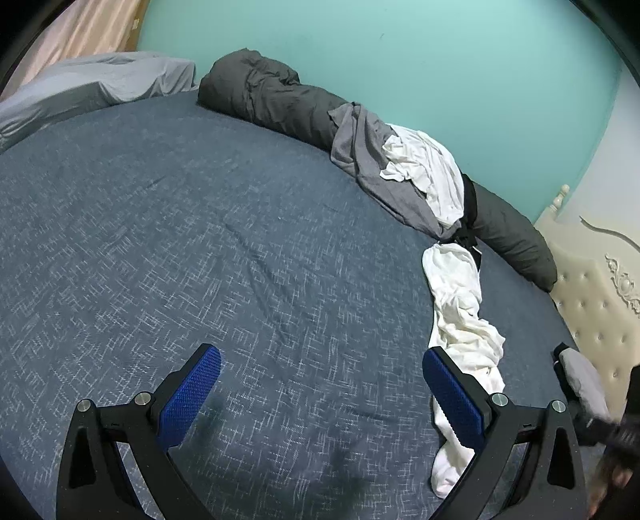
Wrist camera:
Prompt: pixel (219, 221) further than 0.44 m from cam
Response: No.

Prompt: pixel (320, 344) further than 0.5 m from cam
Response: No.

Prompt: pixel (443, 401) further than 0.04 m from cam
Response: Yes.

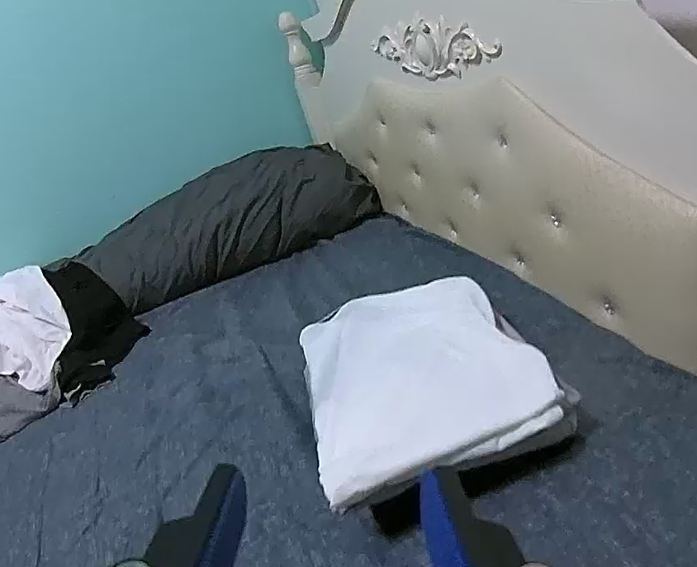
Prompt: pixel (316, 121) further than 3 m from cam
Response: No.

Prompt: pixel (670, 512) further than 0.2 m from cam
Response: Yes.

Prompt: pixel (289, 412) further than 0.3 m from cam
Response: Yes.

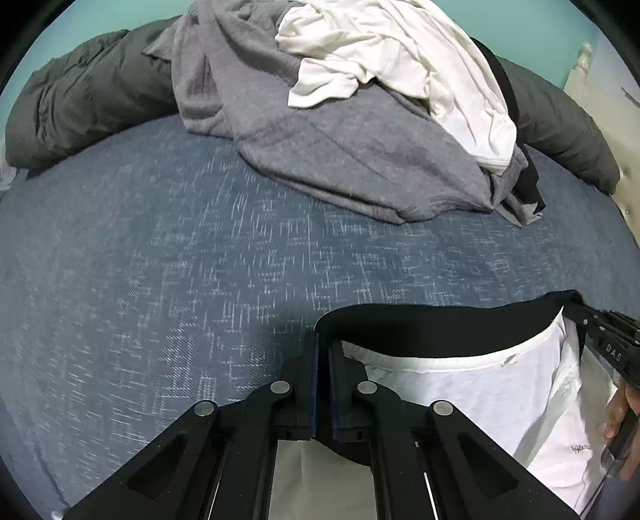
Prompt: pixel (230, 414) further than 0.04 m from cam
Response: Yes.

Prompt: pixel (321, 203) further than 0.1 m from cam
Response: Yes.

Prompt: pixel (127, 279) further than 0.3 m from cam
Response: No.

